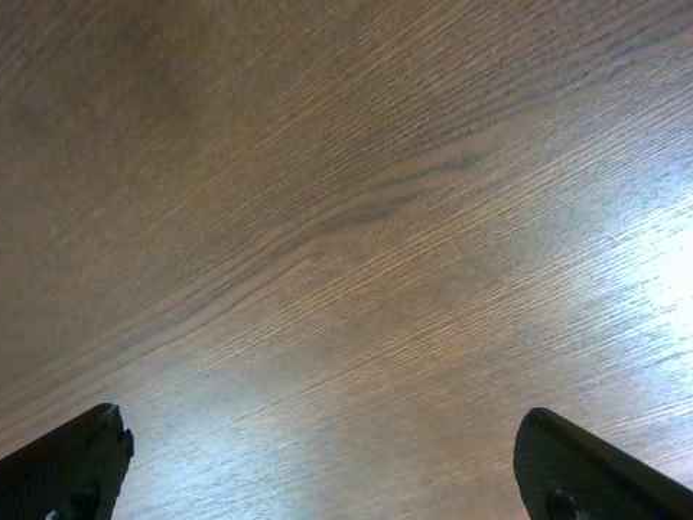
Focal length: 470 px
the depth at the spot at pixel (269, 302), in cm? 28.3 cm, roughly.
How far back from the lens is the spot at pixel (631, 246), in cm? I'd estimate 24.5 cm.
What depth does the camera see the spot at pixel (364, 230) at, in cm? Somewhere near 25.8 cm.
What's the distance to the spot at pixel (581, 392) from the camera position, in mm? Around 280 mm.
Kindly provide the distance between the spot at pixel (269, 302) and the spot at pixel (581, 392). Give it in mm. Estimated: 191 mm.
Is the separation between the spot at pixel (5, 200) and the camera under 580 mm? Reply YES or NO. YES
